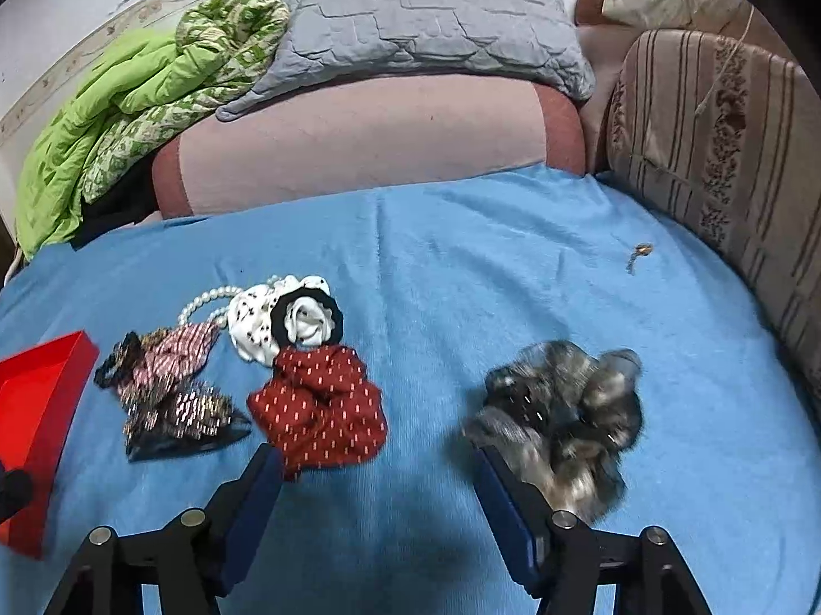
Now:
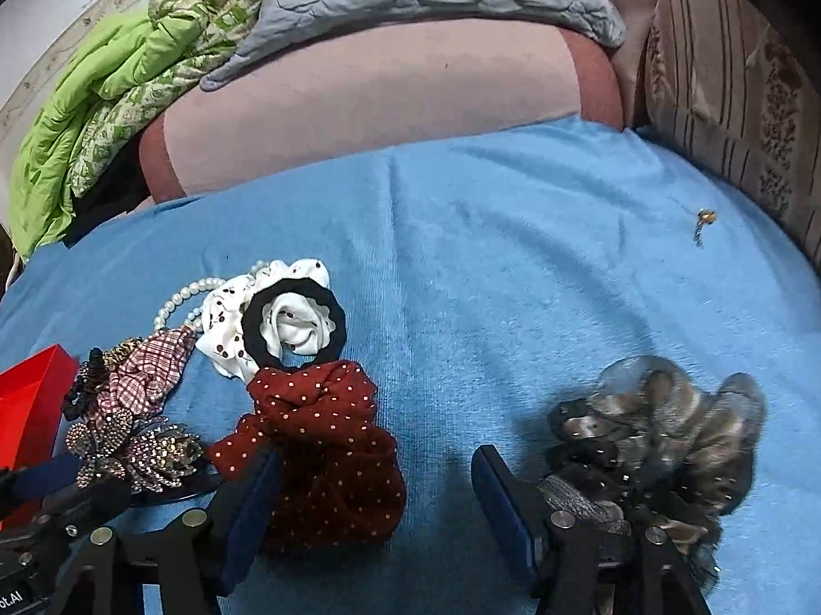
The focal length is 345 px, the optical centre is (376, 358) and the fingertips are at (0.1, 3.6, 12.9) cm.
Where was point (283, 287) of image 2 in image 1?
[302, 292]
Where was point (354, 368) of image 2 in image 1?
[350, 352]
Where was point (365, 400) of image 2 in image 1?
[358, 371]
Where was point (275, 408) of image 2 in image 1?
[295, 373]
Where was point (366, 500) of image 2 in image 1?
[361, 430]
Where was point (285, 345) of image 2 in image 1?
[297, 337]
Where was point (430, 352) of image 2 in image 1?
[403, 345]
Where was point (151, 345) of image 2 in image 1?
[186, 331]
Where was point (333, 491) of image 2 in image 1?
[338, 420]
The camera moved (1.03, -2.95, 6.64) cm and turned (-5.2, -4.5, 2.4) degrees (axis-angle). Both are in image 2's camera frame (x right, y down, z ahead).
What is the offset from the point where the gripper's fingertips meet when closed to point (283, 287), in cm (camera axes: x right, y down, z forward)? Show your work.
Same point in image 1: (302, 292)
Lens distortion: small
Corrected for the turn = (302, 292) rotated by (5.2, 4.5, -2.4) degrees = (325, 263)
Parallax in x = 325 − 283 = 42 px
Pixels from centre = 325 − 376 = -51 px
Depth = (focal length × move right − pixels from centre × move ahead) ÷ parallax = (345 × 1.03 − (-51) × 6.64) ÷ 42 = (355.35 − (-338.64)) ÷ 42 = 693.99 ÷ 42 = 16.5 cm
Right of the camera ≈ -4.6 cm
Down from the camera ≈ -3.5 cm
Offset = (right, down, depth) − fingertips = (-4.6, -3.5, 16.5) − (0.1, 3.6, 12.9) = (-4.7, -7.1, 3.6) cm
Between the fingers? no
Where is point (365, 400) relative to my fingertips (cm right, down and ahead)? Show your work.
Same point in image 1: (358, 371)
Lens distortion: small
Corrected for the turn = (358, 371) rotated by (5.2, 4.5, -2.4) degrees = (385, 340)
Parallax in y = 340 − 400 = -60 px
Pixels from centre = 340 − 358 = -18 px
Depth = (focal length × move down − pixels from centre × move ahead) ÷ parallax = (345 × (-2.95) − (-18) × 6.64) ÷ (-60) = (-1017.75 − (-119.52)) ÷ (-60) = -898.23 ÷ (-60) = 15.0 cm
Right of the camera = (x − centre x) × depth ÷ focal length = (365 − 376) × 15.0 ÷ 345 = -0.5 cm
Down from the camera = (y − centre y) × depth ÷ focal length = (400 − 358) × 15.0 ÷ 345 = 1.8 cm
Offset = (right, down, depth) − fingertips = (-0.5, 1.8, 15.0) − (0.1, 3.6, 12.9) = (-0.6, -1.8, 2.1) cm
Between the fingers? no
